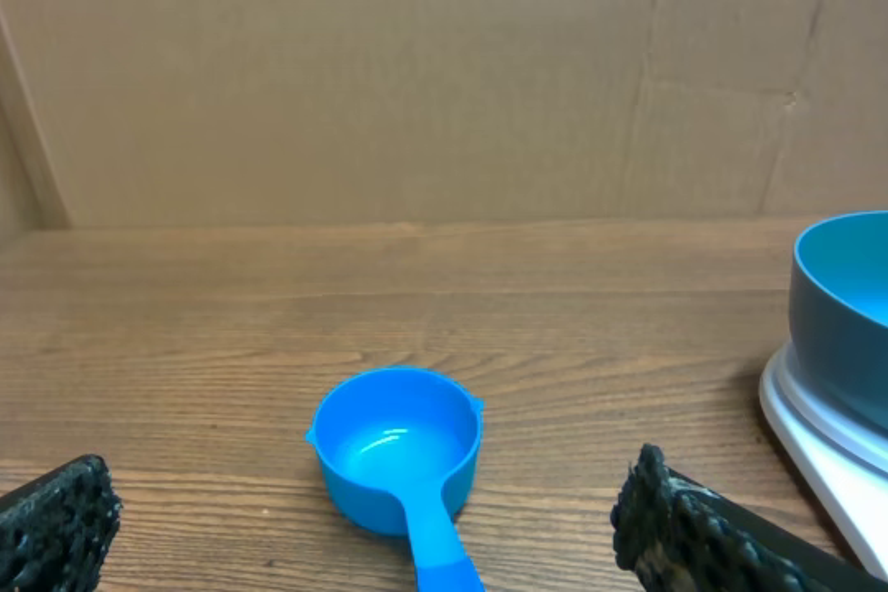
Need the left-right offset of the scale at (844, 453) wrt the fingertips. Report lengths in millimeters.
235 millimeters right

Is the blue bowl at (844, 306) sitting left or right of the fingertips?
right

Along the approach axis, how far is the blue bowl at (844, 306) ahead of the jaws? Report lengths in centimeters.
around 15 centimeters

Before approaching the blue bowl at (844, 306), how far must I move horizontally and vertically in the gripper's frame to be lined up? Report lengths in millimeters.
214 millimeters right / 38 millimeters down

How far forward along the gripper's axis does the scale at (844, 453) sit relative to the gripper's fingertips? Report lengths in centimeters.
around 13 centimeters

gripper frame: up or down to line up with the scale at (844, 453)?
down

